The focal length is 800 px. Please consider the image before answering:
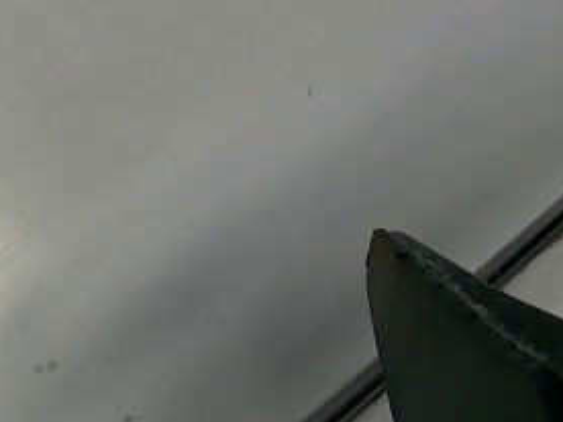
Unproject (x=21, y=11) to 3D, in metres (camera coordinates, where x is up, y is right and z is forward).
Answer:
(0.086, -0.112, 0.329)

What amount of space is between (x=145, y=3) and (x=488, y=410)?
0.285 meters

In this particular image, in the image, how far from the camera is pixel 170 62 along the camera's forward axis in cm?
34.5

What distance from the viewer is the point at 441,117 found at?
1.241 ft

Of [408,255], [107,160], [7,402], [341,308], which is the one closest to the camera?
[408,255]

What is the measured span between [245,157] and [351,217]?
5.4 centimetres

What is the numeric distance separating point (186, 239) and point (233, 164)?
3.9 cm

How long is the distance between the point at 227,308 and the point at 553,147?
17.3 cm

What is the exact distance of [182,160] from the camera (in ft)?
1.123

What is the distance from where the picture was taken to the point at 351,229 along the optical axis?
360 millimetres

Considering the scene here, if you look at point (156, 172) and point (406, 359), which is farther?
point (156, 172)

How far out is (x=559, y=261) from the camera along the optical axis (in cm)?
38.3

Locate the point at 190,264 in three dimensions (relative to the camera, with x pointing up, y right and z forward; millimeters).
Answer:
(-22, -39, 339)

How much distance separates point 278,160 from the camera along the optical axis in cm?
35.4

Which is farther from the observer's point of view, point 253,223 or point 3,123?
point 253,223

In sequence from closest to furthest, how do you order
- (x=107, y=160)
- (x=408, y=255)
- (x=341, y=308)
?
(x=408, y=255) < (x=107, y=160) < (x=341, y=308)

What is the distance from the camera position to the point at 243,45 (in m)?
0.356

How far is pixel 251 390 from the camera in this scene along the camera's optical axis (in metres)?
0.341

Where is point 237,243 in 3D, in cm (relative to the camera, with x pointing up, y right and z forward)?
(-1.4, -1.9, 34.6)

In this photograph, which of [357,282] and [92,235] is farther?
[357,282]

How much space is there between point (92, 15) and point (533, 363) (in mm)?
290

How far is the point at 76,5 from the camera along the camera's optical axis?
336 millimetres

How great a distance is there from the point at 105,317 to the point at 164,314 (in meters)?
0.025
